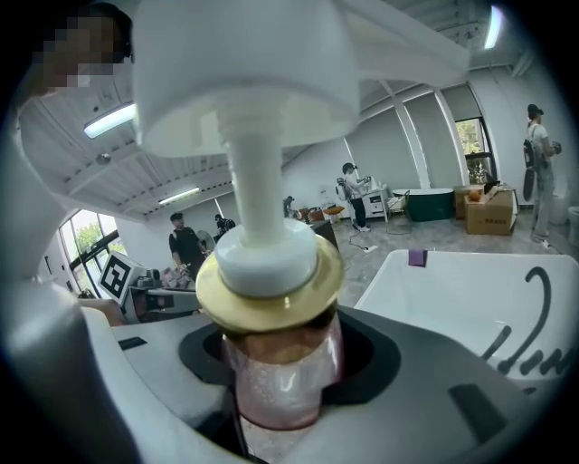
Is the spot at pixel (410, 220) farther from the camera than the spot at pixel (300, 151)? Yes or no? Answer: no
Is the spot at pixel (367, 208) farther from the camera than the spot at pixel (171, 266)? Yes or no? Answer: no
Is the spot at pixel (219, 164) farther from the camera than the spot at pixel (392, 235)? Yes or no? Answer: yes
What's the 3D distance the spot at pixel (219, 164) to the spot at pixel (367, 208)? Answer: about 429 centimeters
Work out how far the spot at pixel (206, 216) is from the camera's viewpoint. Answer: about 489 centimeters
